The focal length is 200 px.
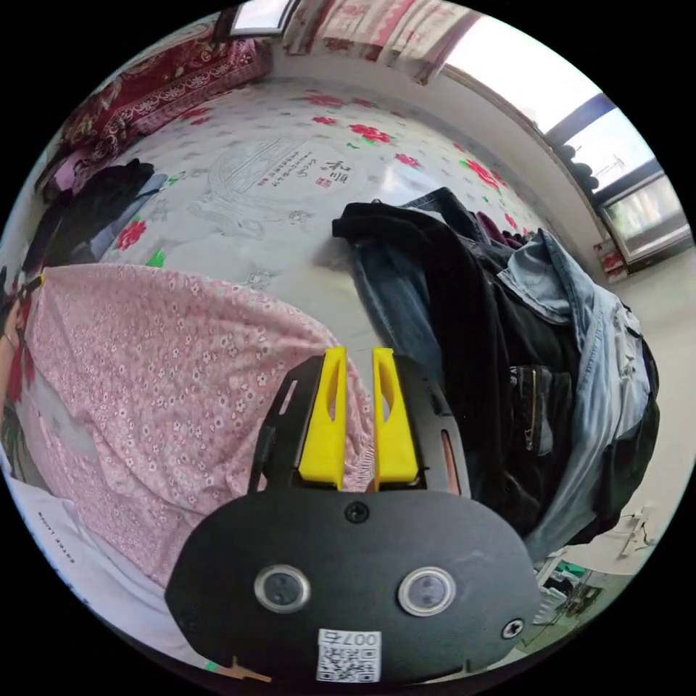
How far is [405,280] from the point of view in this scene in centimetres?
25.6

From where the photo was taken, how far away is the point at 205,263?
23.0 centimetres

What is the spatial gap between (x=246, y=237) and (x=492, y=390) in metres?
0.385

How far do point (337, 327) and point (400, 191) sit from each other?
346 millimetres

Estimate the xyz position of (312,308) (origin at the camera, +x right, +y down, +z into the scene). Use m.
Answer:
(-0.048, -0.061, 0.259)

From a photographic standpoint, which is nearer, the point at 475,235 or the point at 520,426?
the point at 520,426

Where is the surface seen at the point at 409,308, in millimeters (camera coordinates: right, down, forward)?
(80, -61, 252)

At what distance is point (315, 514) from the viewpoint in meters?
0.043

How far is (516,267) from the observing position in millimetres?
260

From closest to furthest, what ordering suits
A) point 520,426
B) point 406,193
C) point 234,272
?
point 520,426, point 234,272, point 406,193

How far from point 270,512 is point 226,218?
37.4cm

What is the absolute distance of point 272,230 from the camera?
26.2 cm

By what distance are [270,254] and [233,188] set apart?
187 millimetres

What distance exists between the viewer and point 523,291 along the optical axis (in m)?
0.246

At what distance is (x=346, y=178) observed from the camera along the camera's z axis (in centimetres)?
31.5

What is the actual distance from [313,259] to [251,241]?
0.099 meters

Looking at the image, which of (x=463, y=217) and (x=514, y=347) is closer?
(x=514, y=347)

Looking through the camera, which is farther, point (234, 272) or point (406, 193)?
point (406, 193)

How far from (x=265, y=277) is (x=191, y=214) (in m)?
0.207

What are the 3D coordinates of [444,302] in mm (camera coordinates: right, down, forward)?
(123, -68, 240)

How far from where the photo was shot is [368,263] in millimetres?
266

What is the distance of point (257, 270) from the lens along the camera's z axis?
0.814 ft

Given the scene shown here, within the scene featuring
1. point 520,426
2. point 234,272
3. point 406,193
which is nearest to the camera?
point 520,426
